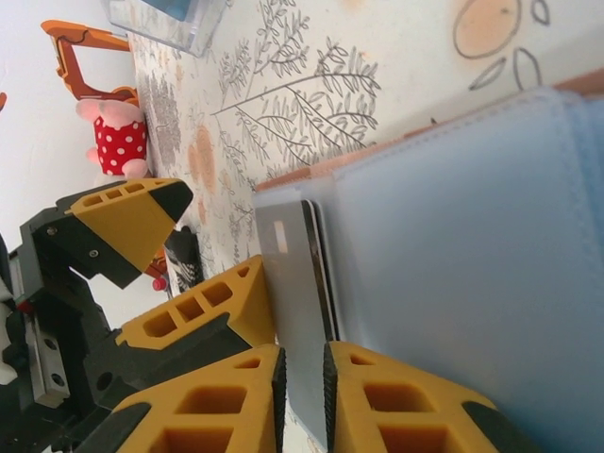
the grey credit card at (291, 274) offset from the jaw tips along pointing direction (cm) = 3.8
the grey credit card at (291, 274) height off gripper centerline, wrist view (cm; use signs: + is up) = 0.1
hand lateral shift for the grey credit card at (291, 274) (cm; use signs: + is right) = -0.5
